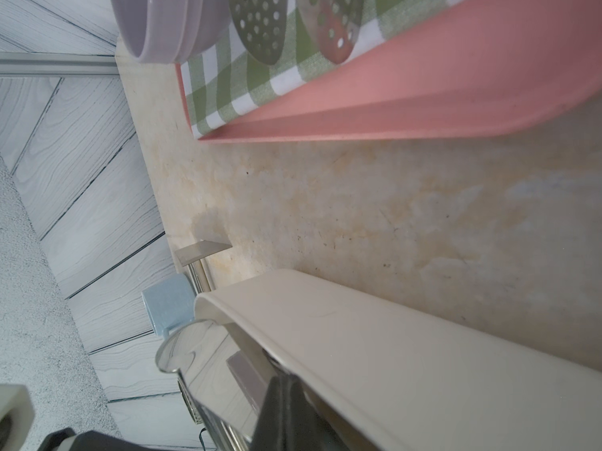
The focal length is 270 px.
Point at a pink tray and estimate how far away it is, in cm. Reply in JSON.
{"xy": [487, 70], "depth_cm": 8.6}
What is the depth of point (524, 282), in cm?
9.9
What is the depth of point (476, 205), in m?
0.105
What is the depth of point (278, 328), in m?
0.122
